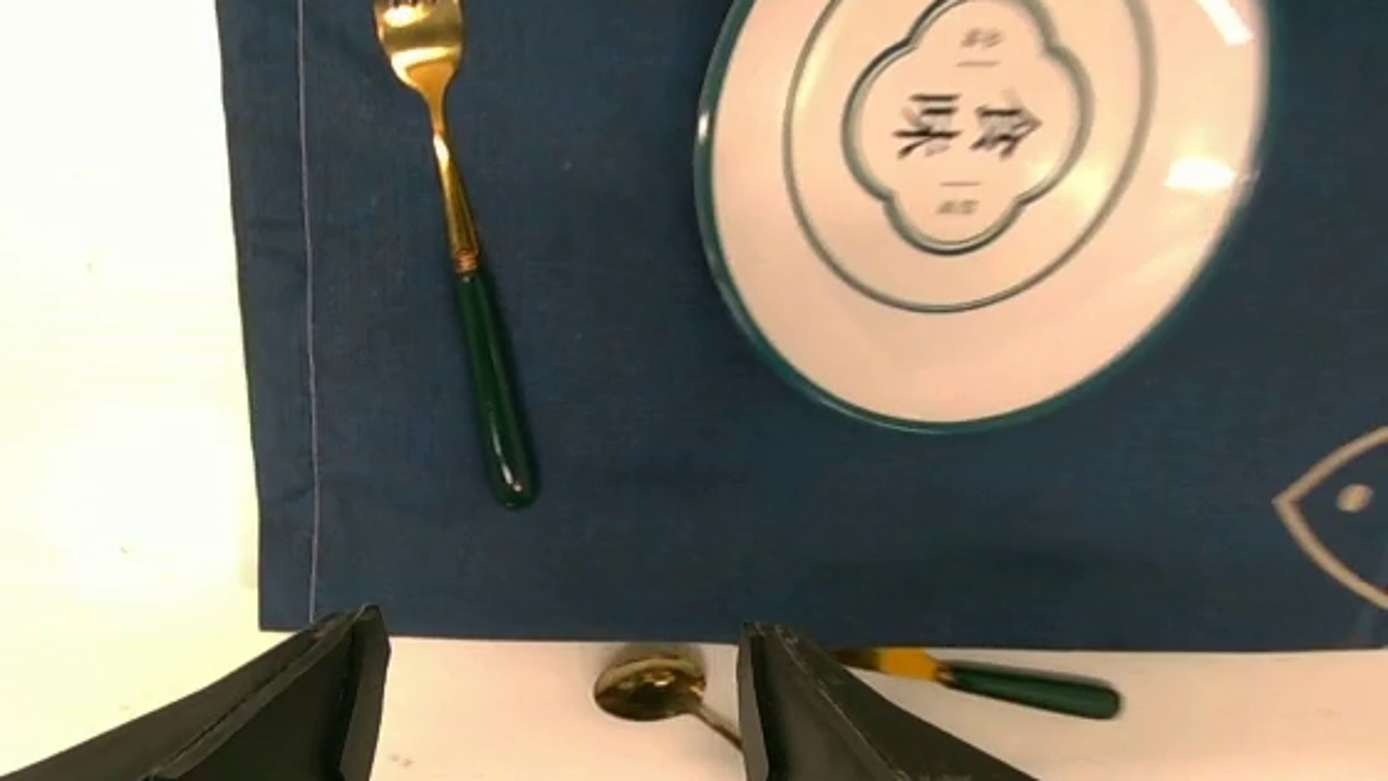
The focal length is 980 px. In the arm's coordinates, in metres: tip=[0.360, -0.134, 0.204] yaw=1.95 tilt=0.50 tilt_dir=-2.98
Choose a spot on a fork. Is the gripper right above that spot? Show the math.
Fork: pixel (467, 276)
Going straight down, the gripper lands at: (513, 361)
Error right in the image ≈ -0.014 m
Error up in the image ≈ 0.028 m
Image right, in the arm's axes = (cos(yaw), sin(yaw)) = (cos(1.95), sin(1.95)) = (-0.370, 0.929)
Image up, in the arm's axes = (-sin(yaw), cos(yaw)) = (-0.929, -0.370)
Move = error right × image right + error up × image up = -0.014 × (-0.370, 0.929) + 0.028 × (-0.929, -0.370) = (-0.021, -0.023) m
New position = tip + move = (0.360, -0.134) + (-0.021, -0.023) = (0.339, -0.157) m
Distance to move = √((-0.021)² + (-0.023)²) = 0.031 m
Lined up (within 0.02 m)? 0.031 ≥ 0.02, so no
